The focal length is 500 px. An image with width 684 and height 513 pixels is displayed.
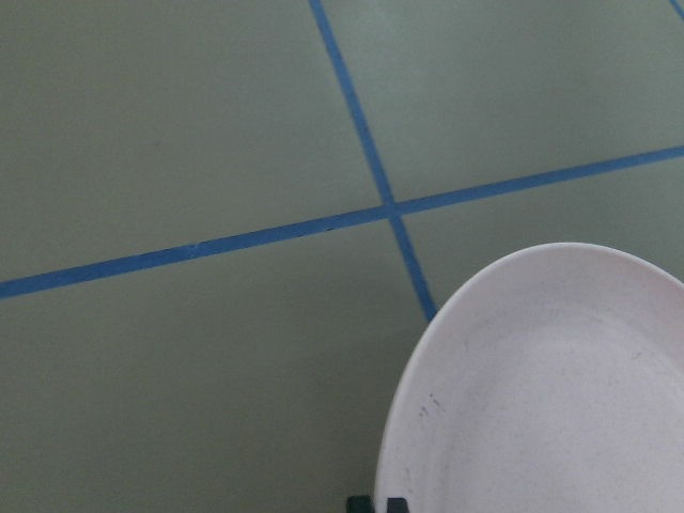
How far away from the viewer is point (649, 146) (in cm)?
42.7

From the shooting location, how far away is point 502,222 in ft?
1.187

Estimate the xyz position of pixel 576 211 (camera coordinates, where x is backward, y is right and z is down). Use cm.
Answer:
(-38.1, 17.9, -3.7)

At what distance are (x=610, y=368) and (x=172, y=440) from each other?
8.91 inches

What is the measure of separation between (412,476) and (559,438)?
78 millimetres

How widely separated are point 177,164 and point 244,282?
91 millimetres

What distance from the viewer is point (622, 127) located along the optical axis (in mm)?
428

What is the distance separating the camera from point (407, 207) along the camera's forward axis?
1.146ft

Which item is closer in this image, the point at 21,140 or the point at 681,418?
the point at 681,418

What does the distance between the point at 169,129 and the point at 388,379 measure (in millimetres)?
216

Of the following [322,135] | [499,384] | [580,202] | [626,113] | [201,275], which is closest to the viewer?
[499,384]

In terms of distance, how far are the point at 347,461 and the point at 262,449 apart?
48 millimetres

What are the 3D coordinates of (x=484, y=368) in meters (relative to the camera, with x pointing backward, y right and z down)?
(-0.228, 0.065, 0.050)

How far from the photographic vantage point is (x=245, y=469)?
10.45 inches

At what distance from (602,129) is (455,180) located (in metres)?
0.156

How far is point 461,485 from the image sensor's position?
21.0 cm

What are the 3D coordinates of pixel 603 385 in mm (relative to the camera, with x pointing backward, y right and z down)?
(-240, 126, 61)

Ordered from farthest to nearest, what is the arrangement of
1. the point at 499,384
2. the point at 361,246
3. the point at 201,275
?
the point at 361,246 → the point at 201,275 → the point at 499,384

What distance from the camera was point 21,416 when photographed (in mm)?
252

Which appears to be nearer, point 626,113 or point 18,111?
point 18,111

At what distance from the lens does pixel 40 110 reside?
31.5cm

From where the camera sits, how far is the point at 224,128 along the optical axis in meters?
0.340

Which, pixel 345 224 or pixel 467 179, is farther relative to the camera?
pixel 467 179
